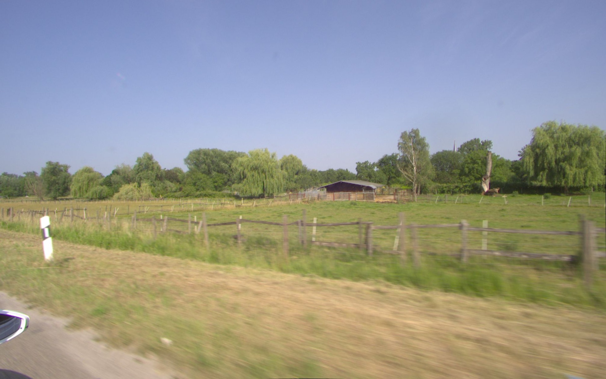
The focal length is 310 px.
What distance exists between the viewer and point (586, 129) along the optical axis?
52.6m

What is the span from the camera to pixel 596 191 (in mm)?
55982

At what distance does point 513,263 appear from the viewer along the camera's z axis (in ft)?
28.2

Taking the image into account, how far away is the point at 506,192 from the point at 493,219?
1622 inches

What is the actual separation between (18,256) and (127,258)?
2107mm

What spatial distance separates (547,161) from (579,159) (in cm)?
421

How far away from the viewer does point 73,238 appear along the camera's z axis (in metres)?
13.3

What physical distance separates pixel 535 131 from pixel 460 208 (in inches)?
1186

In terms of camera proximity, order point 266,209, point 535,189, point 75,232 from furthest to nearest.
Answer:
point 535,189
point 266,209
point 75,232

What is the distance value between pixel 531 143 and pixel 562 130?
16.0 ft

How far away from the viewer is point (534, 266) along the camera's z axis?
27.5 ft

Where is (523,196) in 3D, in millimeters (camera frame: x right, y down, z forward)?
(39236, 269, 55285)

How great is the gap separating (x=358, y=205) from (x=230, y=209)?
2013 cm

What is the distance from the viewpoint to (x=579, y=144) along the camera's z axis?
52.7m

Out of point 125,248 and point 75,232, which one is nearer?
point 125,248

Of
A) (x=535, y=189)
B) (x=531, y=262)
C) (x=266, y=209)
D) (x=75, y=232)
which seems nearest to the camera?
(x=531, y=262)

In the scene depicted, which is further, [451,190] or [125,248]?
[451,190]

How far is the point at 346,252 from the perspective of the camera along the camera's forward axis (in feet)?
33.8

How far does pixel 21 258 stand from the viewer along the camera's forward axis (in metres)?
6.52

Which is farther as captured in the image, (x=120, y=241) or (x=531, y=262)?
(x=120, y=241)

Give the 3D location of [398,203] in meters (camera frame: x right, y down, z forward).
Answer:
(15.91, 1.33, 51.65)

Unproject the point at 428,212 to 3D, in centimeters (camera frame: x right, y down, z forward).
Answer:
(1494, 201, 3690)

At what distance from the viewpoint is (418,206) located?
44841 mm
